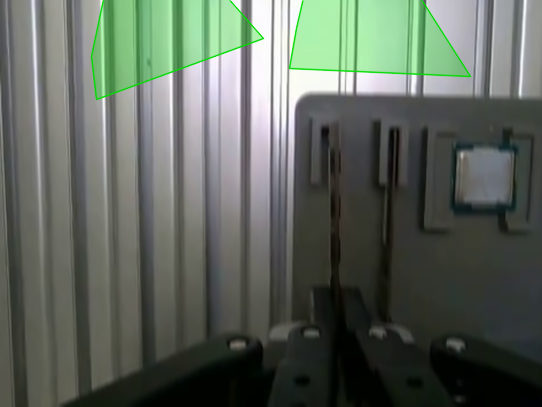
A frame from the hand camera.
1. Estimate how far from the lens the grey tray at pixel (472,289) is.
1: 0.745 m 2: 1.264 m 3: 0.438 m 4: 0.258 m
4: 0.258 m
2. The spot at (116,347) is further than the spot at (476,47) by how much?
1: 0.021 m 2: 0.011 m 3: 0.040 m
3: 0.040 m
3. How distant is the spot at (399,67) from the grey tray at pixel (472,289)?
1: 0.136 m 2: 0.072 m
1: 0.136 m
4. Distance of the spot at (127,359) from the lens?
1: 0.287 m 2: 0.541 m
1: 0.287 m
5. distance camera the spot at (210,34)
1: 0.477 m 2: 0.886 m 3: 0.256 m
3: 0.256 m
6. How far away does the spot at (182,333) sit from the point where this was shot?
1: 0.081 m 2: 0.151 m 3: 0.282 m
3: 0.282 m
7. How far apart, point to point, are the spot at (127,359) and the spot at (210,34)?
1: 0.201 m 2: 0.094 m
1: 0.201 m
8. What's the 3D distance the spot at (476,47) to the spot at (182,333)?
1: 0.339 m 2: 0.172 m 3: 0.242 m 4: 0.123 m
3: 0.242 m
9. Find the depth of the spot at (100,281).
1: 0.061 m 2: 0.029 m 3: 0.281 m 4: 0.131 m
3: 0.281 m
